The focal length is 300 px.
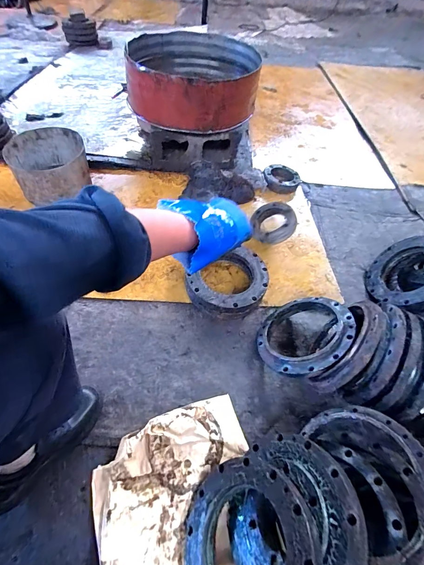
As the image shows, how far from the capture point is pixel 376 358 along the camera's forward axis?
638 millimetres

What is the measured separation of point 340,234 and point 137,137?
34.78 inches

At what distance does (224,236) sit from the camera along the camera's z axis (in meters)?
0.444

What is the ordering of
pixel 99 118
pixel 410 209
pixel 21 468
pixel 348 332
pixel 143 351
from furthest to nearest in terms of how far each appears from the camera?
1. pixel 99 118
2. pixel 410 209
3. pixel 143 351
4. pixel 348 332
5. pixel 21 468

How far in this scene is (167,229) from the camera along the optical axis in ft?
1.220

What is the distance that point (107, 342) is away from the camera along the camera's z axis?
786 mm

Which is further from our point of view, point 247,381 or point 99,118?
point 99,118

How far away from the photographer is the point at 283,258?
0.977 m

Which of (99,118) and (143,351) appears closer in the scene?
(143,351)

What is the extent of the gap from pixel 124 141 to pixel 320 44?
1683mm

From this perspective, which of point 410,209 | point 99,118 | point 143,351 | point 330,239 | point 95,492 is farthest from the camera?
point 99,118

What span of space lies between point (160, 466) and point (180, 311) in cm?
36.2

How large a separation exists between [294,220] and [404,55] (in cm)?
190.0

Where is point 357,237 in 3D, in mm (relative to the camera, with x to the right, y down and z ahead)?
(490, -165, 1051)

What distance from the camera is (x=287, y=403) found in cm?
76.3

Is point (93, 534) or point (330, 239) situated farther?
point (330, 239)

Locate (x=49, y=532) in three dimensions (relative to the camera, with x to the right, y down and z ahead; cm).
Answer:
(-30.3, 45.2, 58.5)

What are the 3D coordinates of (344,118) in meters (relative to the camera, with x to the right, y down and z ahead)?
(0.640, -0.815, 1.440)

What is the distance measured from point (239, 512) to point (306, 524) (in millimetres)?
147

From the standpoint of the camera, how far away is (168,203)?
0.421 m

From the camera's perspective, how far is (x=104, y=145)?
1171mm

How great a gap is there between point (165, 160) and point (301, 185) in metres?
0.534

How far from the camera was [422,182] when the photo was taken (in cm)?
121.7
